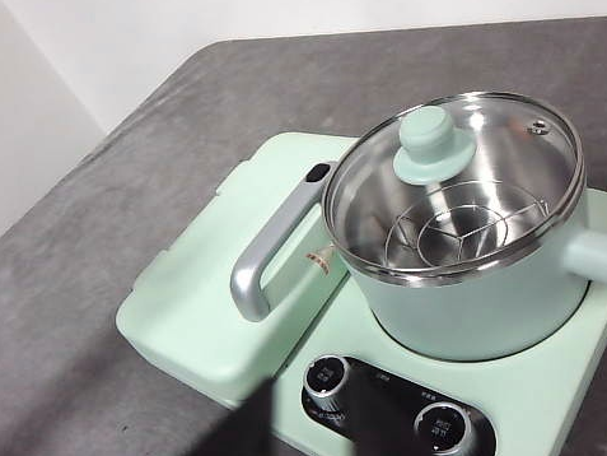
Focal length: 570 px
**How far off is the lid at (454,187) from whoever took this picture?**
Roughly 36.6 cm.

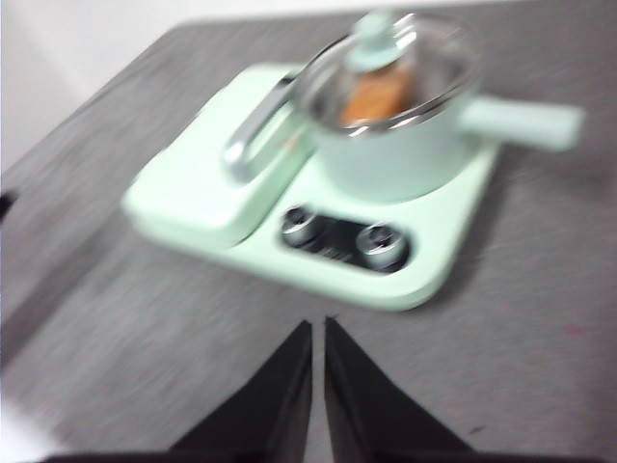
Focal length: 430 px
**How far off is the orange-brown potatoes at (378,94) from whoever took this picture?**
Roughly 38.3 cm.

